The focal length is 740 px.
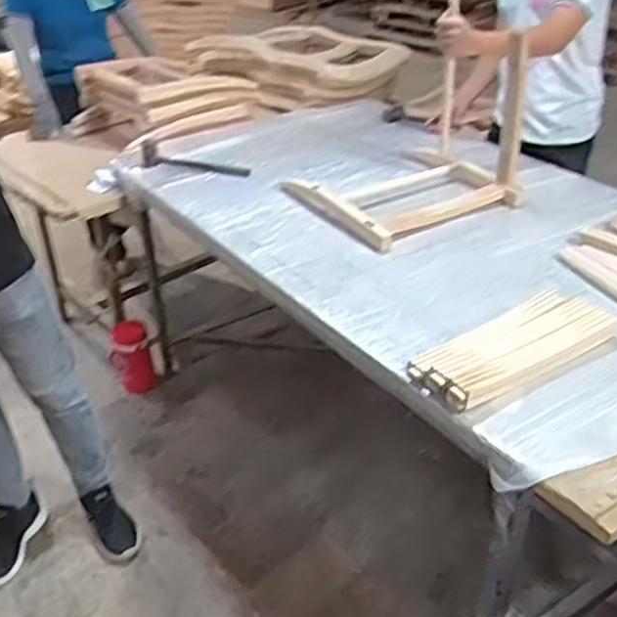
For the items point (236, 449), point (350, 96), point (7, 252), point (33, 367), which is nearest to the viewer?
point (7, 252)

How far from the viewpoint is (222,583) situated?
1.826 meters

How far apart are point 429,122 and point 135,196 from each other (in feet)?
2.938

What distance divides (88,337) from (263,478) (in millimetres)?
1174

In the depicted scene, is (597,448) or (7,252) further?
(7,252)

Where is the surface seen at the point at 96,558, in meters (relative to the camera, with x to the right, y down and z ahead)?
(-0.546, 0.643, 1.876)

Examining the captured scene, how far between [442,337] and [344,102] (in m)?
1.347

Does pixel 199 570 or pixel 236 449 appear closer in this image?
pixel 199 570

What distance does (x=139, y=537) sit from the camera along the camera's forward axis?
194.8cm

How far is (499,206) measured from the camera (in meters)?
1.826

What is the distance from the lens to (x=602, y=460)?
1.118 metres

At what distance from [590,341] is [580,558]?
2.556ft

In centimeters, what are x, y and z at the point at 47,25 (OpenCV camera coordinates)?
(-93.0, -100.6, 261.8)

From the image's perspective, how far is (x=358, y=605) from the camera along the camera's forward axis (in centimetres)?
174.9

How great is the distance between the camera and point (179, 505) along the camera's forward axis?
2.053 m

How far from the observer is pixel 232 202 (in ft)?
6.400

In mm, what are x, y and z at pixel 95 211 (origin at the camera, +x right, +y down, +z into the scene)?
(-635, -288, 2187)

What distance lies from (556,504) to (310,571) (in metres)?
1.018

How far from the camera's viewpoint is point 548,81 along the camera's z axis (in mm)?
1952

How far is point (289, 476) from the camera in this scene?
2009 mm

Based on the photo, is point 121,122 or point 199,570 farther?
point 121,122

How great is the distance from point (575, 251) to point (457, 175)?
1.412ft

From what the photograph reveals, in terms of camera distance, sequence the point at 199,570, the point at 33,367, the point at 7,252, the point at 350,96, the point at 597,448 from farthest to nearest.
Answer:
1. the point at 350,96
2. the point at 199,570
3. the point at 33,367
4. the point at 7,252
5. the point at 597,448
